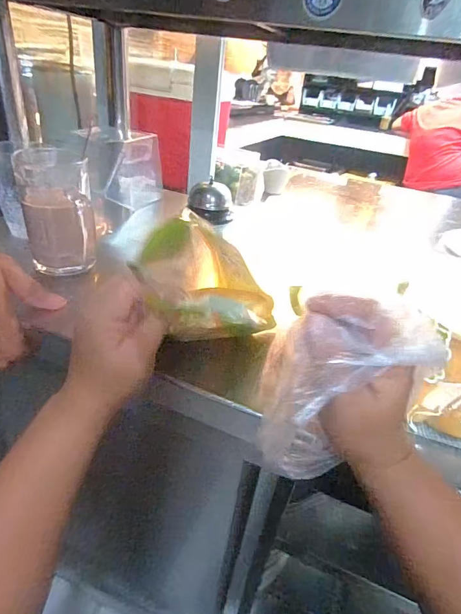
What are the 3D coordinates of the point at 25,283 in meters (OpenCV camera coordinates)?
(-0.204, -0.024, 0.375)

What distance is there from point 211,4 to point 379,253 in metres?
0.570

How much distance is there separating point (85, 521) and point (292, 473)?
0.837 metres

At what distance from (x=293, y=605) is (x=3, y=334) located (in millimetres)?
785

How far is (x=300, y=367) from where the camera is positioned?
21.9 cm

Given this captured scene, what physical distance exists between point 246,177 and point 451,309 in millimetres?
570

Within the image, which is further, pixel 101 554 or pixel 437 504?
pixel 101 554

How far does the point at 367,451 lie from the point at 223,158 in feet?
3.165

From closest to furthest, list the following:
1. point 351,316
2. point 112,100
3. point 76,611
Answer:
1. point 351,316
2. point 112,100
3. point 76,611

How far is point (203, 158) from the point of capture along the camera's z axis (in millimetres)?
787

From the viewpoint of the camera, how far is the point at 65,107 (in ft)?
3.192

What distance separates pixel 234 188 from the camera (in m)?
0.902

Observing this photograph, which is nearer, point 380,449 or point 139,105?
point 380,449

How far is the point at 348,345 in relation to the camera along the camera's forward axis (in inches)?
8.70

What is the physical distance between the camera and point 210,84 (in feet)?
2.340

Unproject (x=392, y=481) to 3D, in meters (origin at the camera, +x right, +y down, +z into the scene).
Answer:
(0.100, 0.107, 0.230)

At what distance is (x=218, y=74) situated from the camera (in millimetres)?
703

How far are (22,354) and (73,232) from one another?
0.466ft

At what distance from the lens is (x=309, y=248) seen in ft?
2.987

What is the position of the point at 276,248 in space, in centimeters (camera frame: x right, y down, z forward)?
(11.0, -14.2, 91.5)

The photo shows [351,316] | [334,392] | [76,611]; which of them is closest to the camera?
[334,392]

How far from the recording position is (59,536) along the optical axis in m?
0.237

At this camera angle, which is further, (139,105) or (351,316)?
(139,105)
